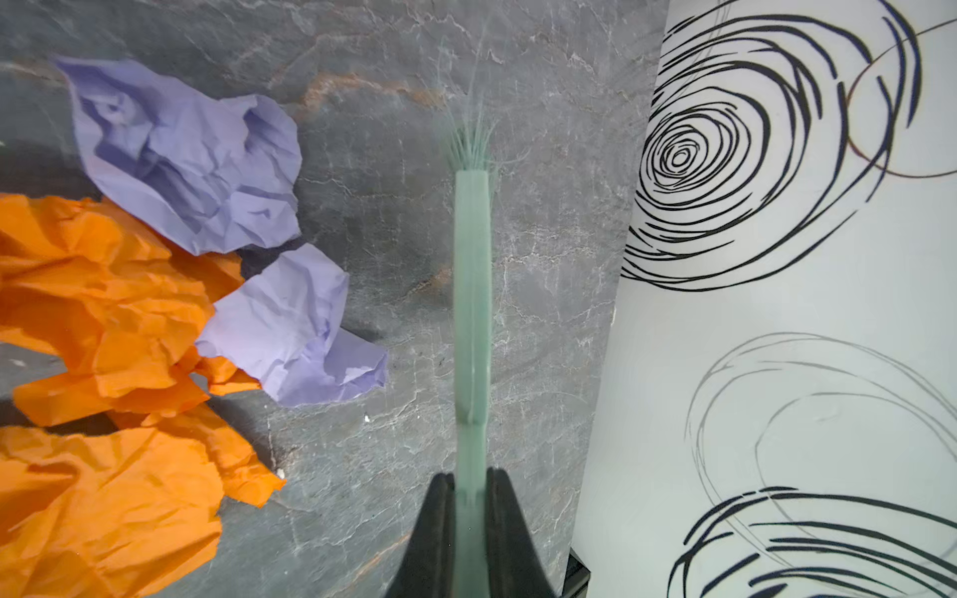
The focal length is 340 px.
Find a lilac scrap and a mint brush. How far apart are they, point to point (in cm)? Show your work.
Lilac scrap: pixel (194, 160), depth ≈ 12.3 cm
Mint brush: pixel (470, 364), depth ≈ 8.6 cm
Gap across the image ≈ 12.0 cm
Depth gap = 12.3 − 8.6 = 3.7 cm
Distance = √(gap across the image² + depth gap²) = √(12.0² + 3.7²) = 12.6 cm
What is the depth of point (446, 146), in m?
0.208
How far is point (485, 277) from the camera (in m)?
0.088
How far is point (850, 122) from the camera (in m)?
0.305
